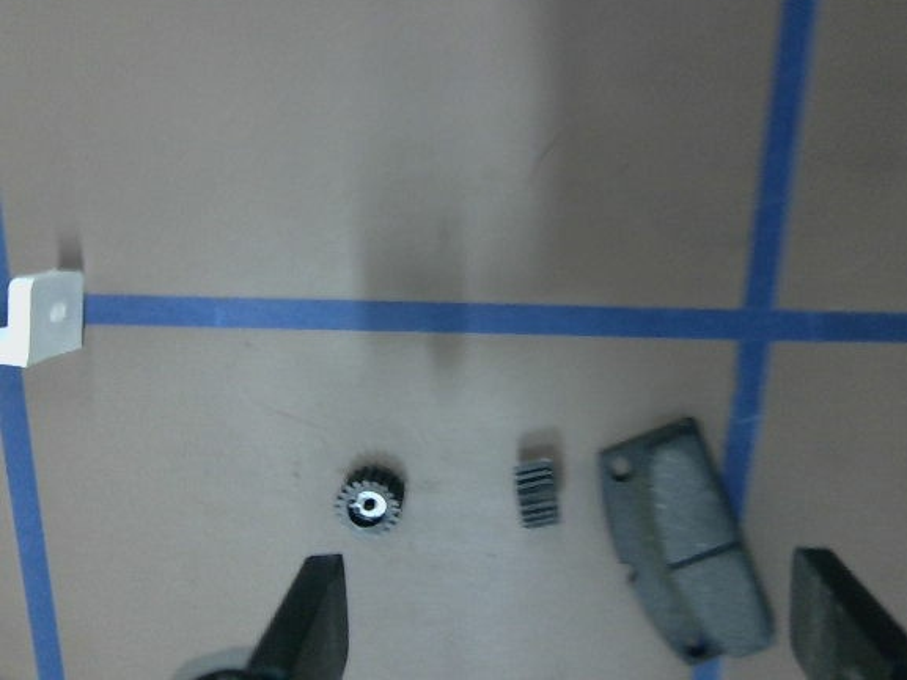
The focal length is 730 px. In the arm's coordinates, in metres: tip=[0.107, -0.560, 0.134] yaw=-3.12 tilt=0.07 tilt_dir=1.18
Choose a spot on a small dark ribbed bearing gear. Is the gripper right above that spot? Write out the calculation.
Small dark ribbed bearing gear: at (532, 476)
Spot straight below the gripper: (550, 398)
Offset right in the picture ≈ -0.008 m
Offset up in the picture ≈ -0.030 m
Picture right, in the arm's axes = (cos(yaw), sin(yaw)) = (cos(-3.12), sin(-3.12)) = (-1.000, -0.022)
Picture up, in the arm's axes = (-sin(yaw), cos(yaw)) = (0.022, -1.000)
Move = offset right × picture right + offset up × picture up = -0.008 × (-1.000, -0.022) + (-0.030) × (0.022, -1.000) = (0.007, 0.030) m
Goal = tip + move = (0.107, -0.560) + (0.007, 0.030) = (0.114, -0.530) m
Distance to move = √(0.007² + 0.030²) = 0.031 m
Lined up (within 0.02 m)? 0.031 ≥ 0.02, so no
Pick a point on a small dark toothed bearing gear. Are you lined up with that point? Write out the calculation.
Small dark toothed bearing gear: at (371, 495)
Spot straight below the gripper: (550, 398)
Offset right in the picture ≈ -0.070 m
Offset up in the picture ≈ -0.036 m
Picture right, in the arm's axes = (cos(yaw), sin(yaw)) = (cos(-3.12), sin(-3.12)) = (-1.000, -0.022)
Picture up, in the arm's axes = (-sin(yaw), cos(yaw)) = (0.022, -1.000)
Move = offset right × picture right + offset up × picture up = -0.070 × (-1.000, -0.022) + (-0.036) × (0.022, -1.000) = (0.069, 0.038) m
Goal = tip + move = (0.107, -0.560) + (0.069, 0.038) = (0.176, -0.522) m
Distance to move = √(0.069² + 0.038²) = 0.079 m
Lined up (within 0.02 m)? 0.079 ≥ 0.02, so no
